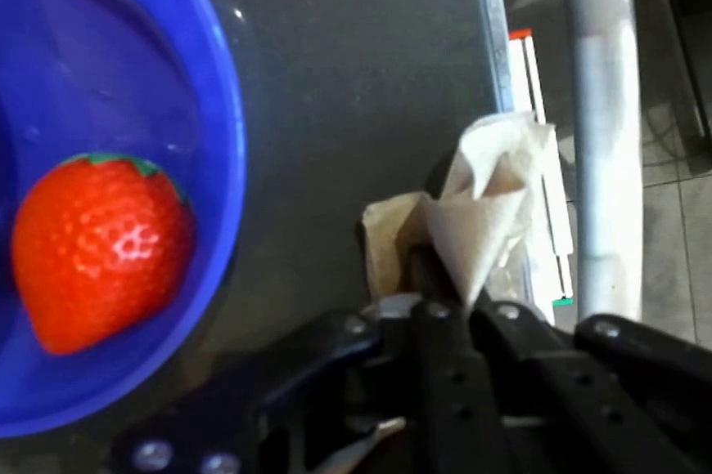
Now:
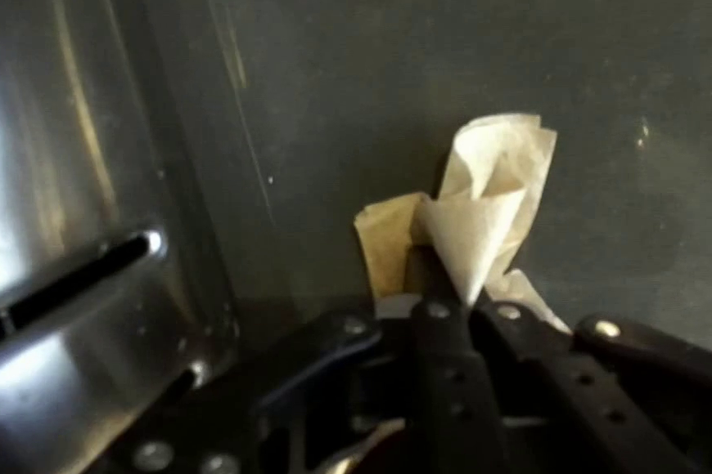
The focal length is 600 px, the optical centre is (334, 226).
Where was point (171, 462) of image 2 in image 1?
on the gripper
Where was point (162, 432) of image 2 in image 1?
on the gripper
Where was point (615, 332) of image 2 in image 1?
on the gripper
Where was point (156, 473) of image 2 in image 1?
on the gripper
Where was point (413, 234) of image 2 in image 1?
moved
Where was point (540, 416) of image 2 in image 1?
on the gripper
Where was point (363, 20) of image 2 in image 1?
out of view
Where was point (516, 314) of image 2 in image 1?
on the gripper
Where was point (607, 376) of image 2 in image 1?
on the gripper
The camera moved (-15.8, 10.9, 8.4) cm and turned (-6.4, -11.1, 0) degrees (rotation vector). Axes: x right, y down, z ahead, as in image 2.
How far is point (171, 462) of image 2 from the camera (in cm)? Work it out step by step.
Same point in image 1: it moves with the camera, so can't triangulate
Depth by eye ≈ 8.4 cm
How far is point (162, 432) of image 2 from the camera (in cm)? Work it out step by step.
Same point in image 1: it moves with the camera, so can't triangulate
Depth by eye ≈ 8.9 cm
